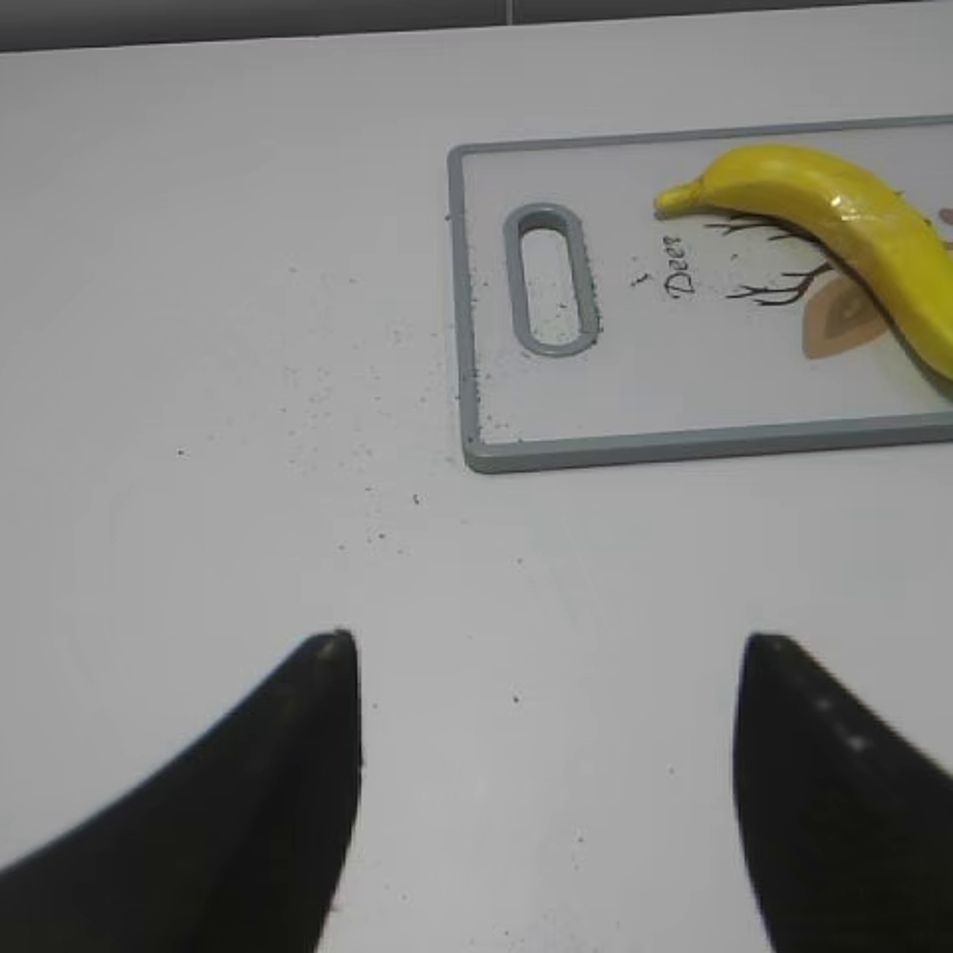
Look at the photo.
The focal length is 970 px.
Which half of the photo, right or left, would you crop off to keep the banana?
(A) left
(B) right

A

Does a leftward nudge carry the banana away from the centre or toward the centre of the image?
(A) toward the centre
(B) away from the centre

A

